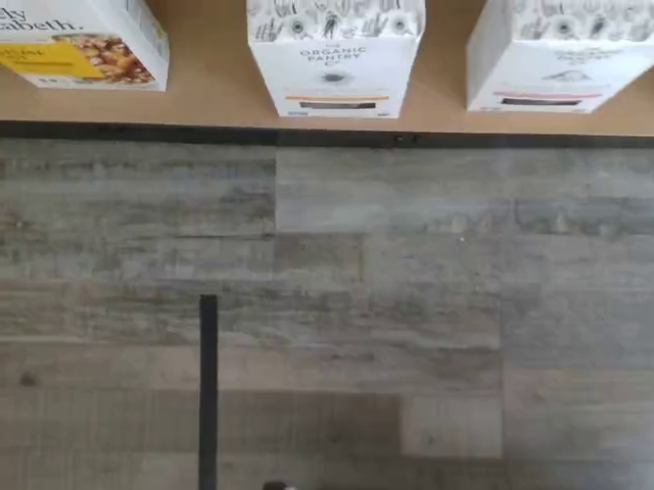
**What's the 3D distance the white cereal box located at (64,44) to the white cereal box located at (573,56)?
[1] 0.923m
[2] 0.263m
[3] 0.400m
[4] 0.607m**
[3]

